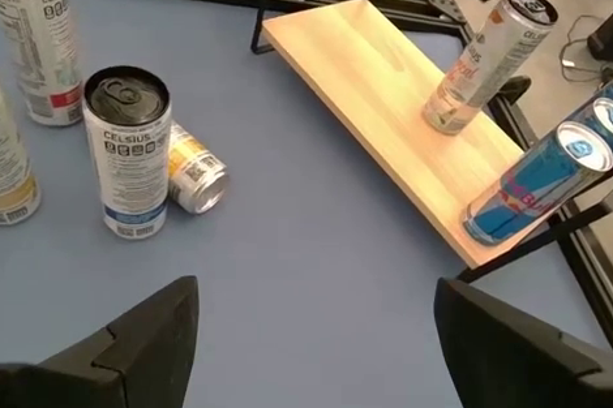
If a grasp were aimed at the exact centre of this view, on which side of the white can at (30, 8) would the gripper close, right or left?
right
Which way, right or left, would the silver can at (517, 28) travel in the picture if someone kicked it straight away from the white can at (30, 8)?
right
